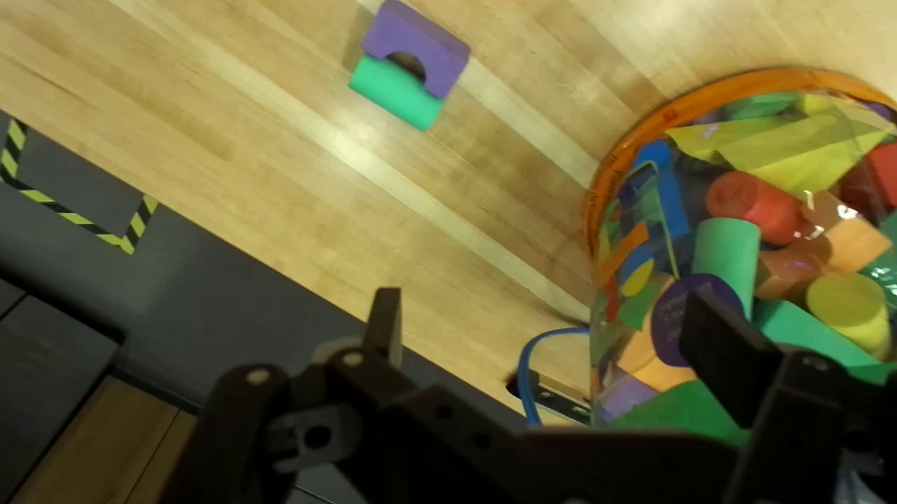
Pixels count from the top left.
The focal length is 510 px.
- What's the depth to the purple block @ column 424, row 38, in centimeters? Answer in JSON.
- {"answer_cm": 38.8}
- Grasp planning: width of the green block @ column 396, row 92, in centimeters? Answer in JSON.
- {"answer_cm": 3.4}
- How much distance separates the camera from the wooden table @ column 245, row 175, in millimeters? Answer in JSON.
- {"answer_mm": 515}
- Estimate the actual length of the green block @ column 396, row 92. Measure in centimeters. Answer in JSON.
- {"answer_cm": 7.3}
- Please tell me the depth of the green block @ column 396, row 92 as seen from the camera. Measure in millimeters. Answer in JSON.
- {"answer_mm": 413}
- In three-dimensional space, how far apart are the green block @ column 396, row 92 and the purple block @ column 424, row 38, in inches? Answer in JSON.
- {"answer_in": 1.9}
